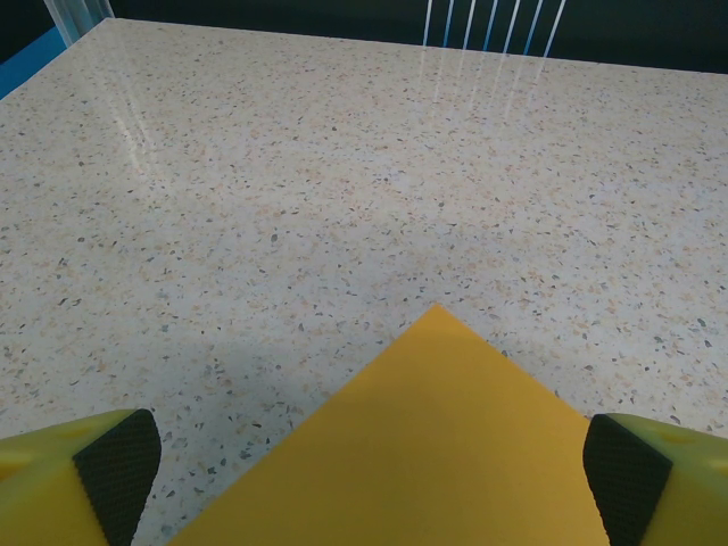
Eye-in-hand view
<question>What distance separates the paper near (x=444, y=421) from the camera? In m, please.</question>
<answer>0.173</answer>
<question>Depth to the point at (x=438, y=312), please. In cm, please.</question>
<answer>20.7</answer>
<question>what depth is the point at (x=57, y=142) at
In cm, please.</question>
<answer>28.2</answer>
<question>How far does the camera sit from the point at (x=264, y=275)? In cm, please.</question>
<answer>21.8</answer>
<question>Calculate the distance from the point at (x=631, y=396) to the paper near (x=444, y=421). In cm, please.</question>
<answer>8.1</answer>
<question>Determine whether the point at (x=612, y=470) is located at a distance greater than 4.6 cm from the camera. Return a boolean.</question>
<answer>True</answer>
